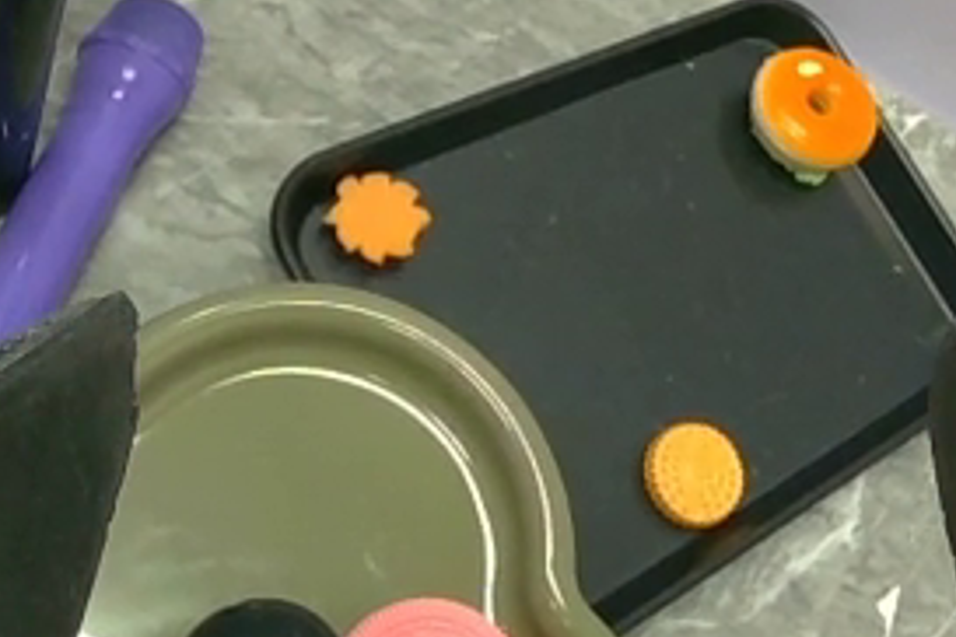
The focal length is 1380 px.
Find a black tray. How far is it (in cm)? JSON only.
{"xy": [625, 250], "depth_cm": 67.2}
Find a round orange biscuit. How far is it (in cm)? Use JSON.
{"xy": [695, 463], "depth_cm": 62.5}
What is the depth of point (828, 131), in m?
0.72
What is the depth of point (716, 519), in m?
0.62
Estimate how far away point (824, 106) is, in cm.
72.5
